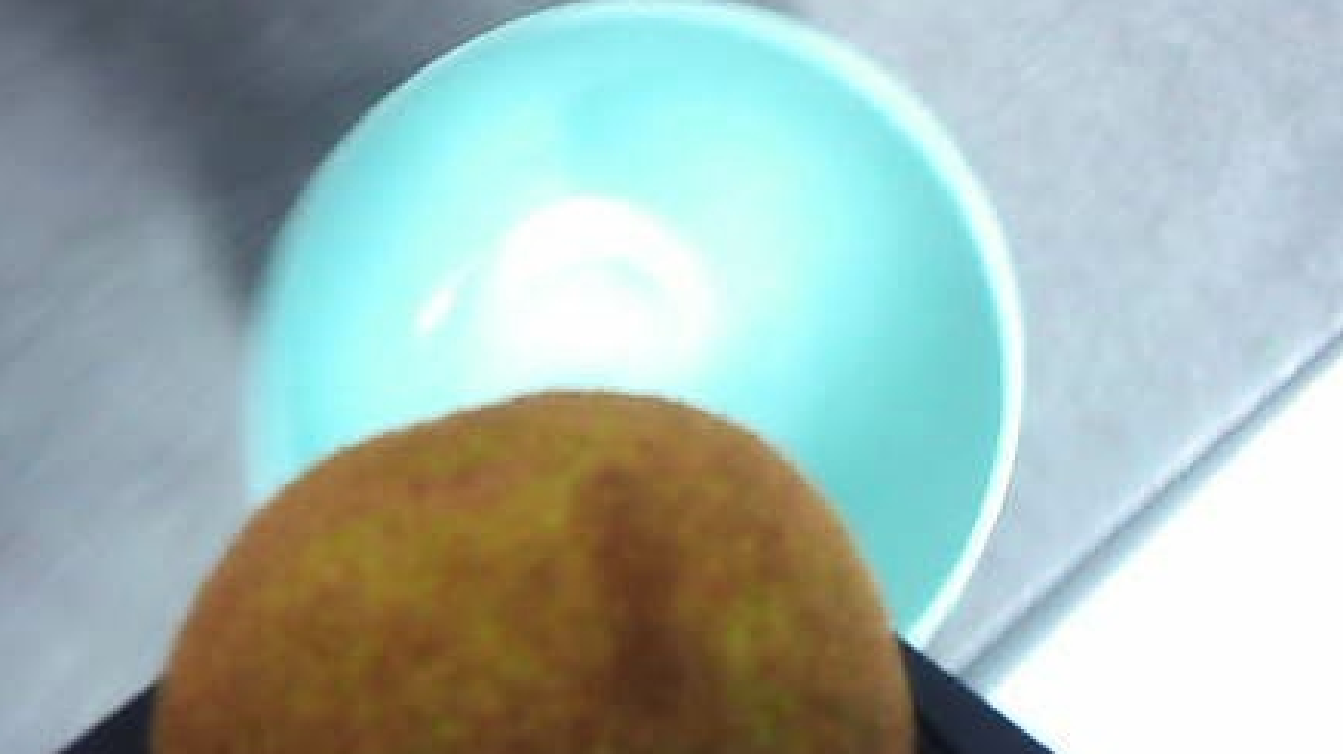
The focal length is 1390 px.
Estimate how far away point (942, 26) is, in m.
0.279
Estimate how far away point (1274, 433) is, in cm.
29.4
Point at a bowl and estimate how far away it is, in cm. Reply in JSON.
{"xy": [676, 197], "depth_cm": 26.5}
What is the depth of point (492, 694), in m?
0.082
